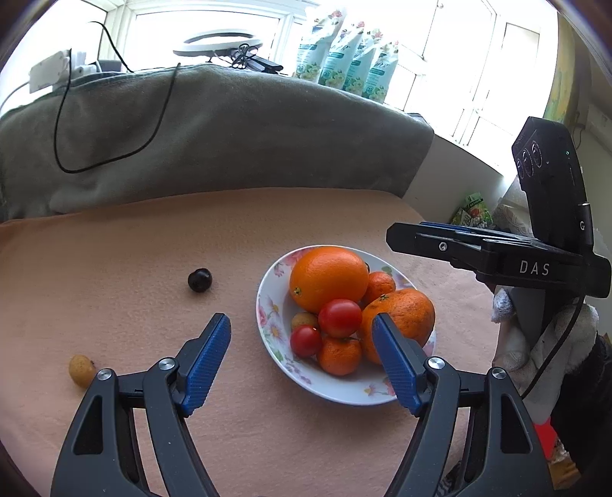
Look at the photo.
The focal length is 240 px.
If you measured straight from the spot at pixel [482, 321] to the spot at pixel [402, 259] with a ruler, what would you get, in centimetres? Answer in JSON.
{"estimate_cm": 16.9}
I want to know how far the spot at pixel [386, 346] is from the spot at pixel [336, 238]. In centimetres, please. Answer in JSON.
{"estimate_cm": 24.7}
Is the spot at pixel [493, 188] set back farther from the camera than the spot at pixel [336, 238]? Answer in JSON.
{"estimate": true}
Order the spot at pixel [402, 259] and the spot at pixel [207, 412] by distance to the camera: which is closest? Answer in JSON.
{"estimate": "spot at pixel [207, 412]"}
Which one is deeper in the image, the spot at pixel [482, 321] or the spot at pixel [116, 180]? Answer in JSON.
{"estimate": "spot at pixel [482, 321]"}
